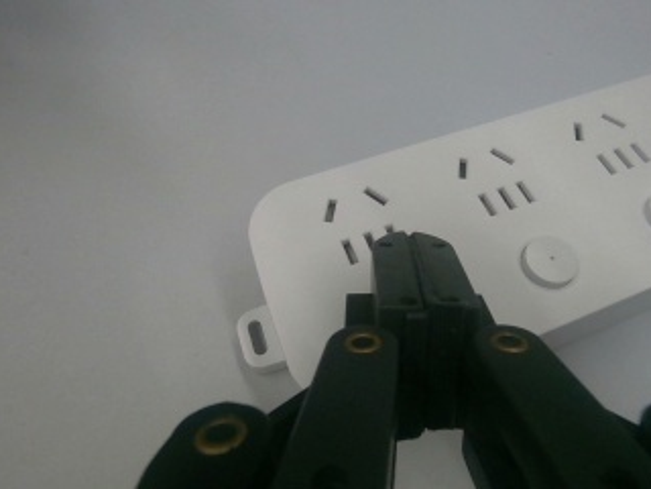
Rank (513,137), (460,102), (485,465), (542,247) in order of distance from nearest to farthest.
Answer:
1. (485,465)
2. (542,247)
3. (513,137)
4. (460,102)

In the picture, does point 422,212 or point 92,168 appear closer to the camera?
point 422,212

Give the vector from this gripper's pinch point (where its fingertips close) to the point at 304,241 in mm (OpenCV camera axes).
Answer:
(-23, -7, 9)

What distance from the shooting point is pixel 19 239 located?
0.161 meters

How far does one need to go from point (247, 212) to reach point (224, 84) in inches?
2.70

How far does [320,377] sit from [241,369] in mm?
78

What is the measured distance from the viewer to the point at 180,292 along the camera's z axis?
14.8cm

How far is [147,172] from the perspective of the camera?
17.3 cm

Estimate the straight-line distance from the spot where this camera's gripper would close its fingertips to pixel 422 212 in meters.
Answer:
0.022

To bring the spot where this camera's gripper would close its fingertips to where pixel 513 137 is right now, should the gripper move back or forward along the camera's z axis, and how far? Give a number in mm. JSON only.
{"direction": "forward", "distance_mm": 23}

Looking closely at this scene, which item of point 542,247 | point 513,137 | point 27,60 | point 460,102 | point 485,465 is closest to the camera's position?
point 485,465

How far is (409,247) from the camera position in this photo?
0.092 metres

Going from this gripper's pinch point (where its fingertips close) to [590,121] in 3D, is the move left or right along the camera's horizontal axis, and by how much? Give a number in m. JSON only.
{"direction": "right", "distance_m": 0.068}

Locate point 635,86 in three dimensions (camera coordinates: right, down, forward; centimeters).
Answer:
(10.7, -5.4, 14.3)

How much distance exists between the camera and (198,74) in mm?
199

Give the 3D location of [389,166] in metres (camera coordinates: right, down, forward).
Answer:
(0.019, -0.023, 0.132)

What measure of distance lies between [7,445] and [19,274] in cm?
5.4

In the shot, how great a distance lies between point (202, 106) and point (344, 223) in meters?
0.102

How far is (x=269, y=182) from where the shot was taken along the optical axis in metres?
0.169

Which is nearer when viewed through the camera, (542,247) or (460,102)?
(542,247)

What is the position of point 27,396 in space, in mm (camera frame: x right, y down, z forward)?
(-86, 44, 134)

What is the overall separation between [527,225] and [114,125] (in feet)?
0.533

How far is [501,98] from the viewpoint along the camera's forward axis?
0.608ft

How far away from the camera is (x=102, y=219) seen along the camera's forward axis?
0.537ft

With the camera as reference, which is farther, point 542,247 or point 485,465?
point 542,247

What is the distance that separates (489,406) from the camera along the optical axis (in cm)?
6.2
